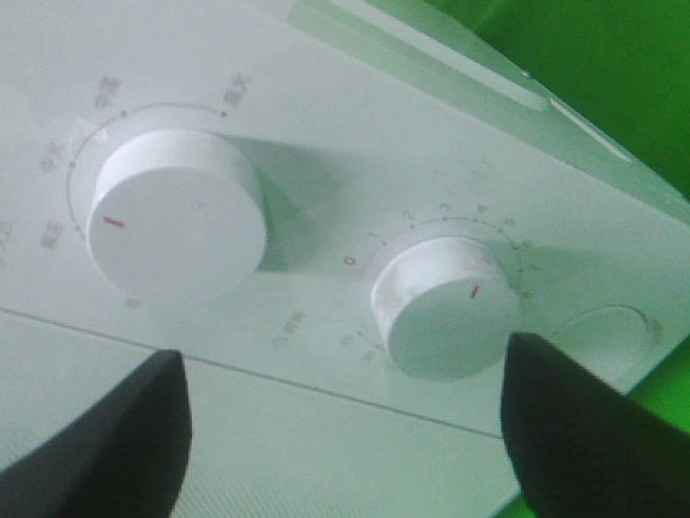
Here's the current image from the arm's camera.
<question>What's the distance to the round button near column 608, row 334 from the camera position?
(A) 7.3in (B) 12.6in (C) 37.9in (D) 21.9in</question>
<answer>(A) 7.3in</answer>
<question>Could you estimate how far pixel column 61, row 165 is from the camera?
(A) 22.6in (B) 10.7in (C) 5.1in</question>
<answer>(C) 5.1in</answer>
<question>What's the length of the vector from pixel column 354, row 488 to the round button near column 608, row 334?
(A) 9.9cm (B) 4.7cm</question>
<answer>(A) 9.9cm</answer>
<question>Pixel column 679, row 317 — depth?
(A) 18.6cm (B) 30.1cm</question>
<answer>(A) 18.6cm</answer>
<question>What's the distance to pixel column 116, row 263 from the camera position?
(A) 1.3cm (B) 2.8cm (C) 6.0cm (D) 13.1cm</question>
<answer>(D) 13.1cm</answer>
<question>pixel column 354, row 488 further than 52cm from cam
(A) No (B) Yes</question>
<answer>(A) No</answer>
